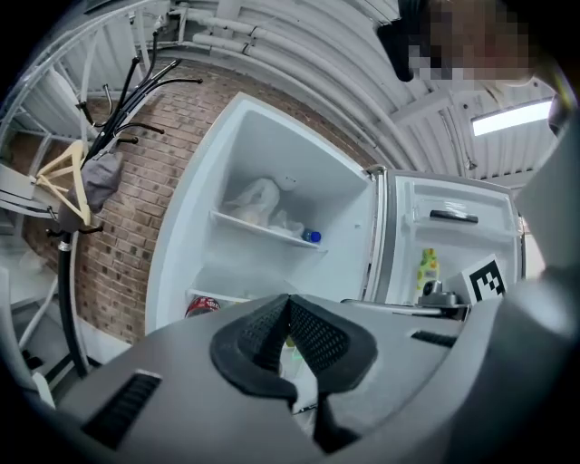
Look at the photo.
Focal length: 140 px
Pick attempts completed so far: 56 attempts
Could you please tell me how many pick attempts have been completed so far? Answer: 56 attempts
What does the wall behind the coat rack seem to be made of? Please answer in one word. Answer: Brick
Give the depth of the spot at (229, 224) relative to the camera. Answer: 598 mm
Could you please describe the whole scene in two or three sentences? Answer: A wide-angle view over a dark gripper shows an open white refrigerator with a few items on its shelves and in its door, including plastic bags and something with a blue cap. Behind it are a brick-patterned surface and white corrugated panels with pipes, and a bright light panel is at the upper right. On the left stands a black coat rack with a light-coloured hanger and a grey item hanging on it.
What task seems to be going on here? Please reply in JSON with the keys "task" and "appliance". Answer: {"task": "reaching into an open refrigerator with a gripper, perhaps to pick up or place an item", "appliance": "refrigerator"}
